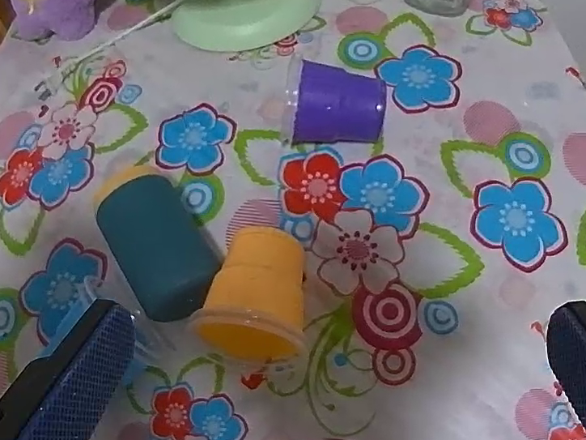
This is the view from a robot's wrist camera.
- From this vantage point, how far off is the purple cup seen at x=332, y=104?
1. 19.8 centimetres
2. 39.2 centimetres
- 2
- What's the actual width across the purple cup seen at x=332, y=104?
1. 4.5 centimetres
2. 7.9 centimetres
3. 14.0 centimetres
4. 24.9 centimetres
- 2
